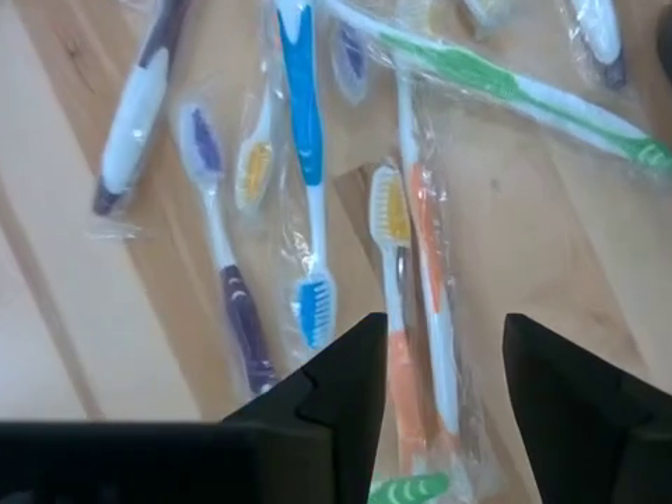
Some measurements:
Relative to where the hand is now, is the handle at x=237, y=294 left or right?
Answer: Left.
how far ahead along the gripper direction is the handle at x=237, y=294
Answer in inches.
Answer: 2.8 in.
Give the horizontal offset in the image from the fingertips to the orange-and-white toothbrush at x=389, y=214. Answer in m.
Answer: Left 0.016 m.
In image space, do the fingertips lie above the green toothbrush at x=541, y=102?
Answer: No.
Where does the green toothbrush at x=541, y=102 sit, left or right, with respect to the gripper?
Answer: Right.
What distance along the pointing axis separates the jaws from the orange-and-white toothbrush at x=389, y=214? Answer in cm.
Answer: 8.1 cm.
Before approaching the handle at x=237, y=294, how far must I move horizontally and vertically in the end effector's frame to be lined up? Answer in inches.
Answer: Left 3.1 in; down 0.9 in.
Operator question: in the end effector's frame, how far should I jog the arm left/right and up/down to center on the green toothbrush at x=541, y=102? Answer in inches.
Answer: Right 1.7 in; up 1.9 in.
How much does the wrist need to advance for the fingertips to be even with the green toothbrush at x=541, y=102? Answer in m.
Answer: 0.091 m.
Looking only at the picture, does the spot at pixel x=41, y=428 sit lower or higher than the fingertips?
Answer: Lower.
